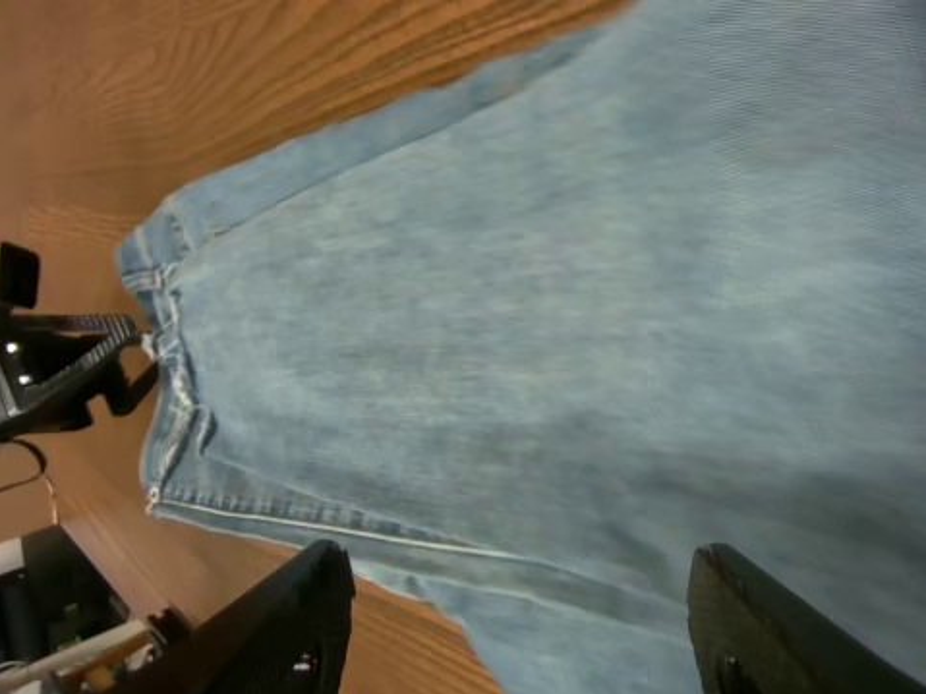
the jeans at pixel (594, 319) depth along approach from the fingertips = 0.142 metres.
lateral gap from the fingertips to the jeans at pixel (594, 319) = 0.027 metres to the right.
